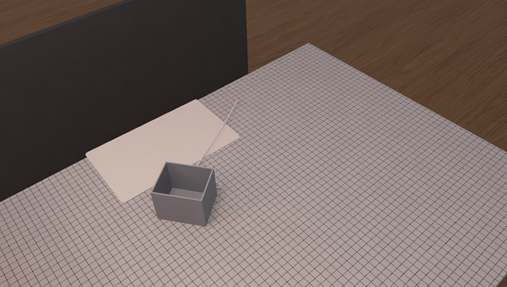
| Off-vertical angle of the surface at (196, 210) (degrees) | 0 |
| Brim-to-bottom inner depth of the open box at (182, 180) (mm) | 89 |
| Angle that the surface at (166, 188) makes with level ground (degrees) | 90 |
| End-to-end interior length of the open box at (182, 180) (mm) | 108 |
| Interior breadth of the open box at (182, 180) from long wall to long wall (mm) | 88 |
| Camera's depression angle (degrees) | 44 |
